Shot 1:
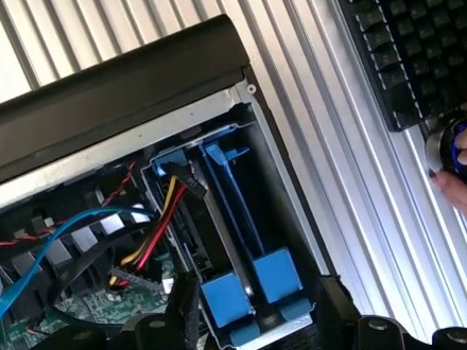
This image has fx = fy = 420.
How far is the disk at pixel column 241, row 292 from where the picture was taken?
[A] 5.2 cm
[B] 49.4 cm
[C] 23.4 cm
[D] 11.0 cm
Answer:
C
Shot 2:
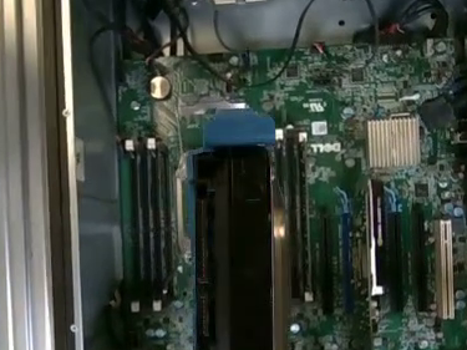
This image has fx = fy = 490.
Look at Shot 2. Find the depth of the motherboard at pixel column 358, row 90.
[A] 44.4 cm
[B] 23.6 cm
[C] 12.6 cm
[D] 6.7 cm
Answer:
A
